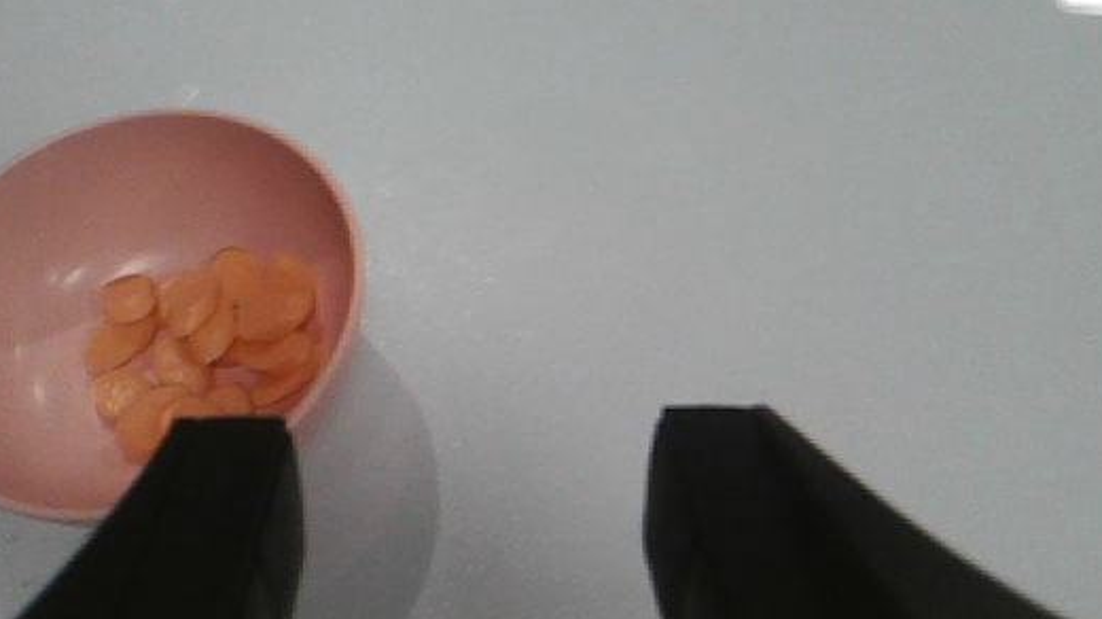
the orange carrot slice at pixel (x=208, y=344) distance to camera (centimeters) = 32.3
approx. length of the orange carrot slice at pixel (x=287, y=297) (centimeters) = 2.9
